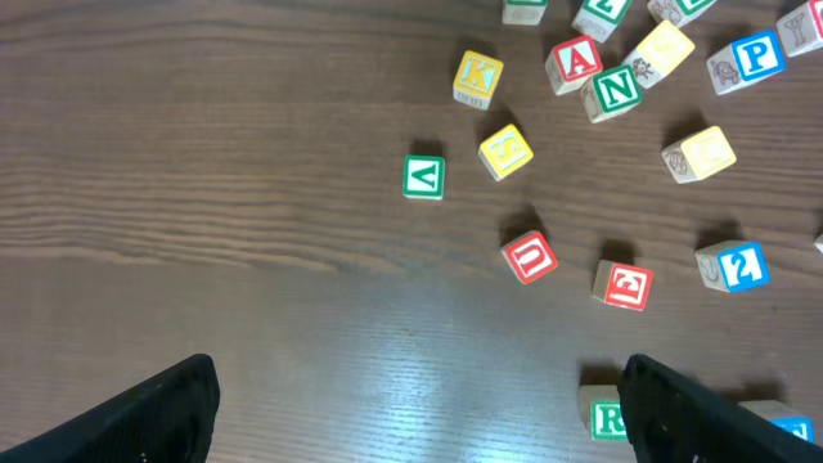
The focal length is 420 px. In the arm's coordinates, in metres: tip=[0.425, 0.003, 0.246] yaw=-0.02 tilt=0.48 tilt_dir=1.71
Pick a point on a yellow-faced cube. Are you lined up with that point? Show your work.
Yellow-faced cube: at (507, 153)
Where the gripper would land: (437, 279)
Offset right in the picture ≈ 0.051 m
Offset up in the picture ≈ 0.097 m
Picture right, in the arm's axes = (cos(yaw), sin(yaw)) = (cos(-0.02), sin(-0.02)) = (1.000, -0.020)
Picture up, in the arm's axes = (-sin(yaw), cos(yaw)) = (0.020, 1.000)
Move = offset right × picture right + offset up × picture up = 0.051 × (1.000, -0.020) + 0.097 × (0.020, 1.000) = (0.053, 0.096) m
Goal = tip + move = (0.425, 0.003) + (0.053, 0.096) = (0.478, 0.099) m
Length of the move = √(0.053² + 0.096²) = 0.110 m
Lined up (within 0.02 m)? 0.110 ≥ 0.02, so no
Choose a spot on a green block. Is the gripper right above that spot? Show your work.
Green block: at (425, 171)
Where the gripper would land: (437, 279)
Offset right in the picture ≈ -0.011 m
Offset up in the picture ≈ 0.084 m
Picture right, in the arm's axes = (cos(yaw), sin(yaw)) = (cos(-0.02), sin(-0.02)) = (1.000, -0.020)
Picture up, in the arm's axes = (-sin(yaw), cos(yaw)) = (0.020, 1.000)
Move = offset right × picture right + offset up × picture up = -0.011 × (1.000, -0.020) + 0.084 × (0.020, 1.000) = (-0.009, 0.084) m
Goal = tip + move = (0.425, 0.003) + (-0.009, 0.084) = (0.416, 0.087) m
Length of the move = √((-0.009)² + 0.084²) = 0.084 m
Lined up (within 0.02 m)? 0.084 ≥ 0.02, so no
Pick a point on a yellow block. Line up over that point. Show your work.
Yellow block: at (666, 46)
Where the gripper would land: (437, 279)
Offset right in the picture ≈ 0.164 m
Offset up in the picture ≈ 0.174 m
Picture right, in the arm's axes = (cos(yaw), sin(yaw)) = (cos(-0.02), sin(-0.02)) = (1.000, -0.020)
Picture up, in the arm's axes = (-sin(yaw), cos(yaw)) = (0.020, 1.000)
Move = offset right × picture right + offset up × picture up = 0.164 × (1.000, -0.020) + 0.174 × (0.020, 1.000) = (0.167, 0.171) m
Goal = tip + move = (0.425, 0.003) + (0.167, 0.171) = (0.592, 0.174) m
Length of the move = √(0.167² + 0.171²) = 0.239 m
Lined up before moving (within 0.02 m)? 0.239 ≥ 0.02, so no
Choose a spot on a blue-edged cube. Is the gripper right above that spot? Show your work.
Blue-edged cube: at (750, 59)
Where the gripper would land: (437, 279)
Offset right in the picture ≈ 0.221 m
Offset up in the picture ≈ 0.164 m
Picture right, in the arm's axes = (cos(yaw), sin(yaw)) = (cos(-0.02), sin(-0.02)) = (1.000, -0.020)
Picture up, in the arm's axes = (-sin(yaw), cos(yaw)) = (0.020, 1.000)
Move = offset right × picture right + offset up × picture up = 0.221 × (1.000, -0.020) + 0.164 × (0.020, 1.000) = (0.224, 0.160) m
Goal = tip + move = (0.425, 0.003) + (0.224, 0.160) = (0.649, 0.163) m
Length of the move = √(0.224² + 0.160²) = 0.275 m
Lined up (within 0.02 m)? 0.275 ≥ 0.02, so no
